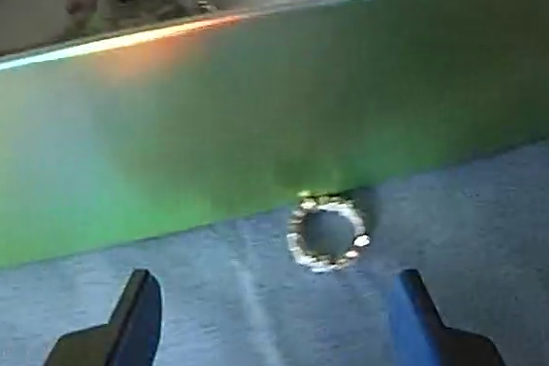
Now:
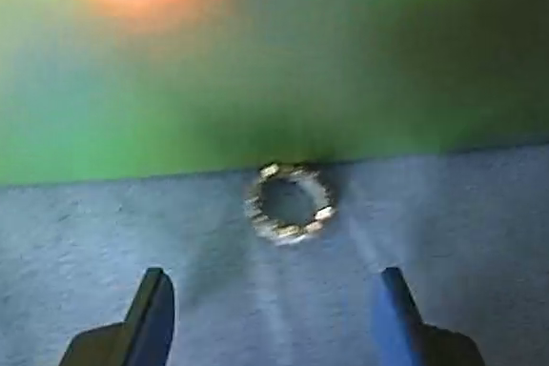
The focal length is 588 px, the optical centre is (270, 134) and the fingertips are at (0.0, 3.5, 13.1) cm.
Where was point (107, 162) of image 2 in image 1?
[109, 230]
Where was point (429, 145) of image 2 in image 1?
[427, 161]
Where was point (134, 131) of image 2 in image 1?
[130, 198]
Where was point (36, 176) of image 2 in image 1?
[44, 253]
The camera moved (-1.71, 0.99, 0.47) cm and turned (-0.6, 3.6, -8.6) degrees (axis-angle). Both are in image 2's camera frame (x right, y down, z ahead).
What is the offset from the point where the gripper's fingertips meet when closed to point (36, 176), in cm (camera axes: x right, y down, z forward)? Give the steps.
In image 1: (44, 253)
Lens distortion: too large to triangulate
Depth ≈ 13.9 cm
Right of the camera ≈ -5.9 cm
Down from the camera ≈ 1.1 cm
From the fingertips = (right, down, depth) − fingertips = (-5.9, 1.1, 13.9) − (0.0, 3.5, 13.1) = (-5.9, -2.4, 0.8) cm
Would the fingertips close on that exact spot? no
